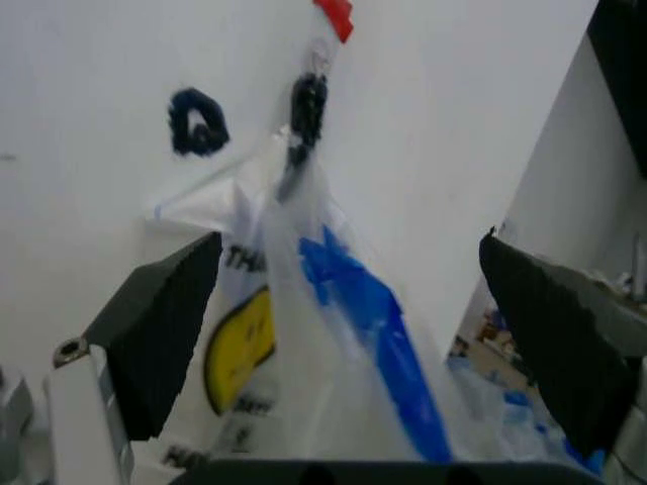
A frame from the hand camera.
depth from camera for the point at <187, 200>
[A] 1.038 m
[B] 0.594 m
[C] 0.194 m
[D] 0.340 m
D
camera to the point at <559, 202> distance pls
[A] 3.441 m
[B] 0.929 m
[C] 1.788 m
A
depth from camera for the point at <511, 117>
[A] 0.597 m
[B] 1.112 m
A
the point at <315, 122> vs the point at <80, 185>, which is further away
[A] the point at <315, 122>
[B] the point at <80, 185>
A
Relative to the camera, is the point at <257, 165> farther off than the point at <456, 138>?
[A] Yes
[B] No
B
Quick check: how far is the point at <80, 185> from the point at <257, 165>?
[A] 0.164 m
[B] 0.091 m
A
